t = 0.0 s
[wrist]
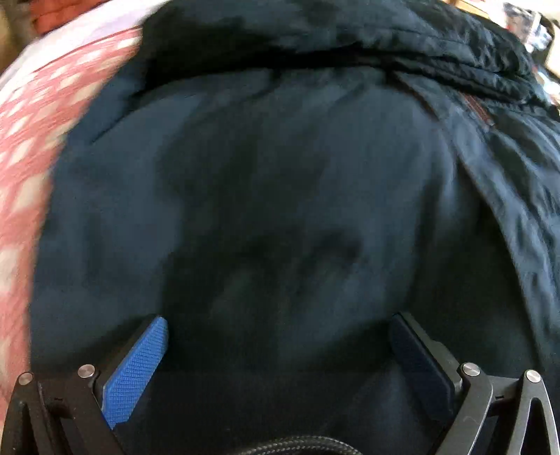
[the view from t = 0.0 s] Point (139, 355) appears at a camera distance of 6.6 cm.
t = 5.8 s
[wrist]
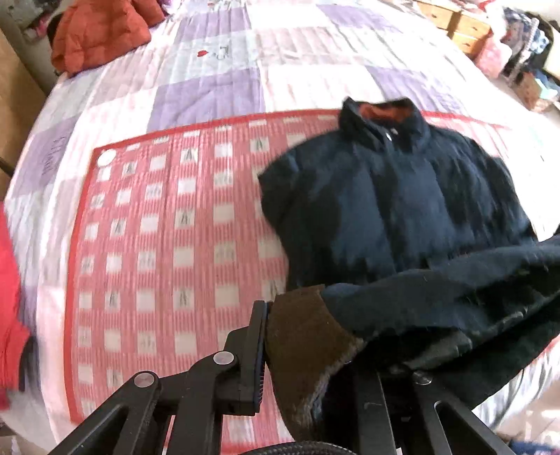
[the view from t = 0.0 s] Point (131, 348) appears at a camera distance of 6.3 cm.
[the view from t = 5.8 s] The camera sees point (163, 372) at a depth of 28.0 cm.
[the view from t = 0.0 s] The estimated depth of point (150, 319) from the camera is 8.9 cm.
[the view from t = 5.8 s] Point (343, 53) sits 53.7 cm from the camera.
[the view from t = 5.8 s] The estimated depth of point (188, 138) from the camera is 44.0 cm.
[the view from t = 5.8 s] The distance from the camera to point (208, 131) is 44.6 cm.
